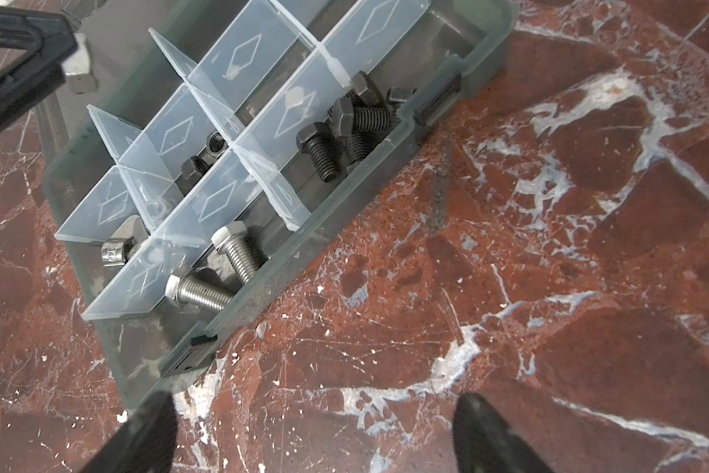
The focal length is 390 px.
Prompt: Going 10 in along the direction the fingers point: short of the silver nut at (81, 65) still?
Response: No

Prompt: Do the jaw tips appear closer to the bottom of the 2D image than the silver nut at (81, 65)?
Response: Yes

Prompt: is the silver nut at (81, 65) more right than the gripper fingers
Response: No

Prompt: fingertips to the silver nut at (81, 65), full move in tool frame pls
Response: Left 4.2 in, up 2.0 in, forward 5.2 in

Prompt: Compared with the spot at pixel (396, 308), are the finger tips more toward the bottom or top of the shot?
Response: Bottom

